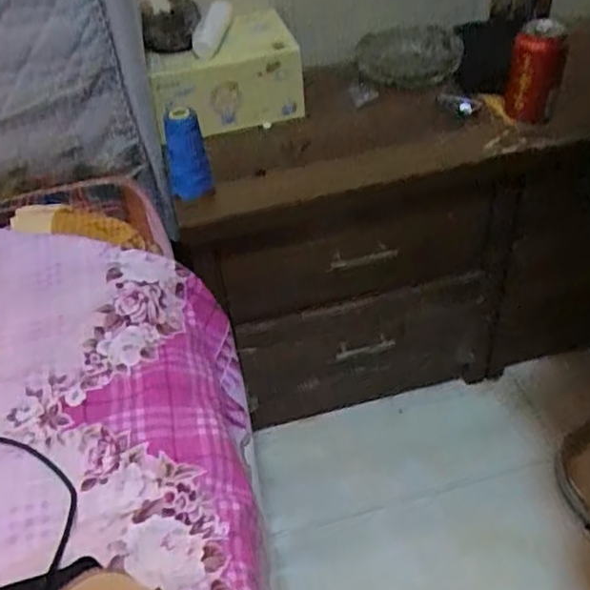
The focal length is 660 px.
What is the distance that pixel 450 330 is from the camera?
1.026m

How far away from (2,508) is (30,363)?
0.155 m

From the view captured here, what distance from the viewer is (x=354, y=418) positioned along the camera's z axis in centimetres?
109.6

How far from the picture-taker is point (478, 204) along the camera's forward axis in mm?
858

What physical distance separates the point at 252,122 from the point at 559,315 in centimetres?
59.8

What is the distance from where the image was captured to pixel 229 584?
513mm

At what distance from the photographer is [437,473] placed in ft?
3.365

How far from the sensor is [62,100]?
0.812m

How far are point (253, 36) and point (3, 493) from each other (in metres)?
0.609

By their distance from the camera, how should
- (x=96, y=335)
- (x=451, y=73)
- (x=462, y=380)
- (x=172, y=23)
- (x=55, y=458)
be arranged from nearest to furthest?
(x=55, y=458) → (x=96, y=335) → (x=172, y=23) → (x=451, y=73) → (x=462, y=380)

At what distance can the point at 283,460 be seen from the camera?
106.2 centimetres

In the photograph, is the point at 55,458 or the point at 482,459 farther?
the point at 482,459

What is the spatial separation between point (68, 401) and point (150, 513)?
0.470ft

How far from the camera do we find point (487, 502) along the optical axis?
99.3 cm

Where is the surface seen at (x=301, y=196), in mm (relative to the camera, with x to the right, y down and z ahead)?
(8, -118, 785)

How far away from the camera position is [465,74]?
1.011 m

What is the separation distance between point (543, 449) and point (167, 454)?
654 millimetres

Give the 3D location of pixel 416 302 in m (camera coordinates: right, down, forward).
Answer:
(0.174, 0.011, 0.956)

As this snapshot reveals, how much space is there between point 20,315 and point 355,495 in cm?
59.3

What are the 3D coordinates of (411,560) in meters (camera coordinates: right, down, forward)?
(0.170, 0.390, 0.983)

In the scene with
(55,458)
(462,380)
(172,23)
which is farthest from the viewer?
(462,380)

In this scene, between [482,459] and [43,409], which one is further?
[482,459]
